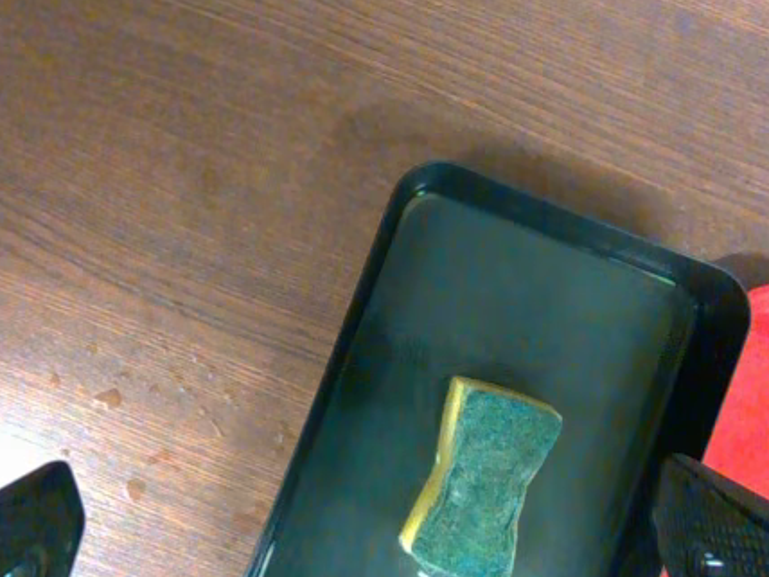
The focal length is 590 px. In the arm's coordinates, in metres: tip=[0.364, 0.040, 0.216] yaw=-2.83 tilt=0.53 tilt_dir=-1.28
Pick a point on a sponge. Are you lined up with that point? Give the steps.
Sponge: pixel (500, 434)
Where the gripper would land: (364, 378)
Offset right in the image ≈ 0.069 m
Offset up in the image ≈ -0.025 m
Image right, in the arm's axes = (cos(yaw), sin(yaw)) = (cos(-2.83), sin(-2.83)) = (-0.952, -0.307)
Image up, in the arm's axes = (-sin(yaw), cos(yaw)) = (0.307, -0.952)
Move = offset right · image right + offset up · image up = 0.069 · (-0.952, -0.307) + (-0.025) · (0.307, -0.952) = (-0.073, 0.003) m
New position = tip + move = (0.364, 0.040) + (-0.073, 0.003) = (0.291, 0.043) m
Distance to move = √((-0.073)² + 0.003²) = 0.073 m
Lined up (within 0.02 m)? 0.073 ≥ 0.02, so no
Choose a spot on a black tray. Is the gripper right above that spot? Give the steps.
Black tray: pixel (520, 299)
Where the gripper would land: (364, 378)
Offset right in the image ≈ 0.086 m
Offset up in the image ≈ 0.044 m
Image right, in the arm's axes = (cos(yaw), sin(yaw)) = (cos(-2.83), sin(-2.83)) = (-0.952, -0.307)
Image up, in the arm's axes = (-sin(yaw), cos(yaw)) = (0.307, -0.952)
Move = offset right · image right + offset up · image up = 0.086 · (-0.952, -0.307) + 0.044 · (0.307, -0.952) = (-0.068, -0.068) m
New position = tip + move = (0.364, 0.040) + (-0.068, -0.068) = (0.296, -0.028) m
Distance to move = √((-0.068)² + (-0.068)²) = 0.096 m
Lined up (within 0.02 m)? 0.096 ≥ 0.02, so no
